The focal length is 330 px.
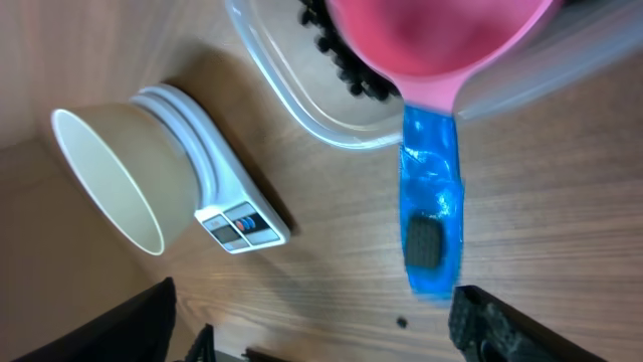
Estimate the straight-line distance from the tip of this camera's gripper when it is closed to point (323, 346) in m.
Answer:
0.432

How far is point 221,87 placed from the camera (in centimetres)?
30.4

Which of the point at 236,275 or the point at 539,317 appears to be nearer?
the point at 539,317

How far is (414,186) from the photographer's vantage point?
121mm

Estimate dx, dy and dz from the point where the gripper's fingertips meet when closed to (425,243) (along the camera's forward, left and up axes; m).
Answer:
(0.030, -0.041, 0.011)

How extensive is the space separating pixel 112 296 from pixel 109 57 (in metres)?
0.784

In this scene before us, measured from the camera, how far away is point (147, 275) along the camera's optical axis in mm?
966

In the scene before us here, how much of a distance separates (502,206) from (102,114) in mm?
322

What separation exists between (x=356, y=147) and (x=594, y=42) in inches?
5.67

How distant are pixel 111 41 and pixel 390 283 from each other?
0.415m

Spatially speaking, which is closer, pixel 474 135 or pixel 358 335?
pixel 474 135

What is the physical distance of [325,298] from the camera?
1.302ft

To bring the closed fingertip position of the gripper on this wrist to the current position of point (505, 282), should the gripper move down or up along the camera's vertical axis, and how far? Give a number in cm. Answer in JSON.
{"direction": "down", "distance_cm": 3.7}

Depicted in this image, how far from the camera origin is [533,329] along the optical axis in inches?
2.62

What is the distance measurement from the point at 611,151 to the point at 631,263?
0.069 metres

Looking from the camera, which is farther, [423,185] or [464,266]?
[464,266]

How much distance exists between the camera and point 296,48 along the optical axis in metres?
0.231

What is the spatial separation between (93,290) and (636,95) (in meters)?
1.136

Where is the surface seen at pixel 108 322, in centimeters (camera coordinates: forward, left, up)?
(6.8, 4.5, -3.0)

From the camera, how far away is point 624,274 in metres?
0.179

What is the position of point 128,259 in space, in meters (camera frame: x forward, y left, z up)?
(0.968, 0.569, -0.238)

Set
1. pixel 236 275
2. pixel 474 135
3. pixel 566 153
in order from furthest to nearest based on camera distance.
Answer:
1. pixel 236 275
2. pixel 474 135
3. pixel 566 153

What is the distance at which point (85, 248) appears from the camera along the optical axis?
91.5 centimetres

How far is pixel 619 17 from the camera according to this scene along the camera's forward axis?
0.429ft

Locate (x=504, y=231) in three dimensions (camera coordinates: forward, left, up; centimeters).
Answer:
(20.9, -12.0, -3.3)

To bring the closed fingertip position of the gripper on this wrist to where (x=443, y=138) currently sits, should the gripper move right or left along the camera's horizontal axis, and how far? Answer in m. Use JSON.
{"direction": "right", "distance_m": 0.043}

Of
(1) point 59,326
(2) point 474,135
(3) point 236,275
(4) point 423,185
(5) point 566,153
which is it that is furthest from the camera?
(1) point 59,326
